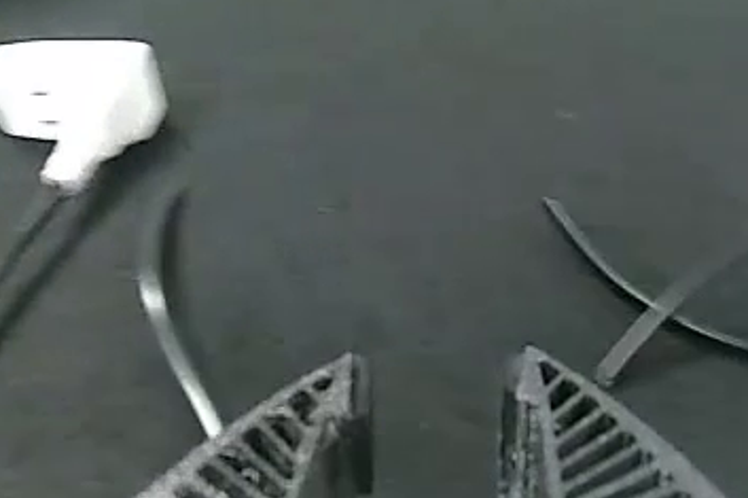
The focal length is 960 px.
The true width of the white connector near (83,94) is 5 centimeters.
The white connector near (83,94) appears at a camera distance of 30 centimeters.
